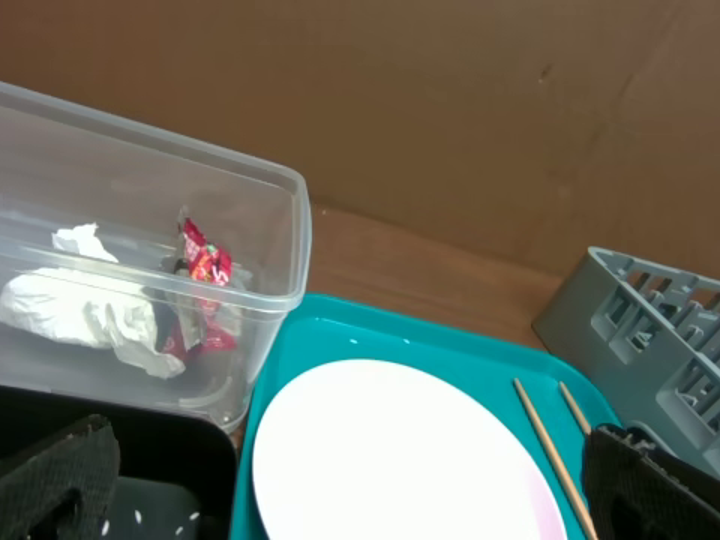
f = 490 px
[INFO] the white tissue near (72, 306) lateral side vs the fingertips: left
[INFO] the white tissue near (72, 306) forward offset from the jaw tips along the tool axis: 171 mm
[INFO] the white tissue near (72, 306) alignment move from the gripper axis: left by 161 mm, then down by 69 mm
